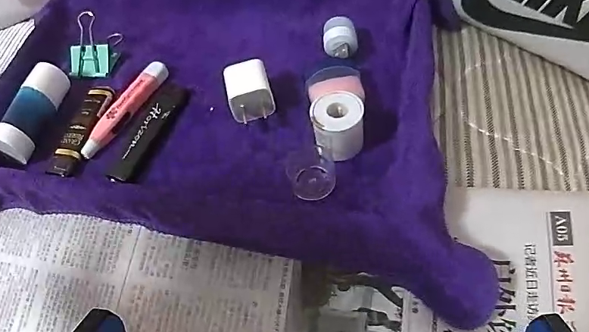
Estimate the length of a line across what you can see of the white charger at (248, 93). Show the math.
Actual size ≈ 3.8 cm
Opposite edges: (240, 63), (256, 118)
Size in pixels = √((256 - 240)² + (118 - 63)²) = 57 px
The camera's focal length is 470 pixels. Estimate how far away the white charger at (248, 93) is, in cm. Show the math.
Distance = focal length × actual size / size in pixels = 470 × 3.8 / 57 = 31.3 cm
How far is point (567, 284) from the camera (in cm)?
22.4
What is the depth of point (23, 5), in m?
0.390
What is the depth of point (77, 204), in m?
0.256
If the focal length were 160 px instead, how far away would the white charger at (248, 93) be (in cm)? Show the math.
Distance = focal length × actual size / size in pixels = 160 × 3.8 / 57 = 10.7 cm
